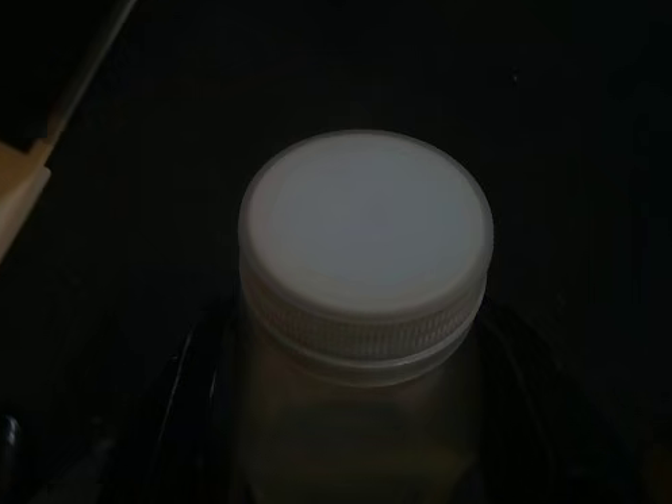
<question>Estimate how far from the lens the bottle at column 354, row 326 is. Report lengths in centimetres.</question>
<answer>Close to 6.3 cm.</answer>
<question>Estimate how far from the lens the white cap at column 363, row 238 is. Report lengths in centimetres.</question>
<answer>Close to 7.1 cm.</answer>
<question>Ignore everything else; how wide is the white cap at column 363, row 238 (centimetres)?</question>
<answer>Close to 3.3 cm.</answer>
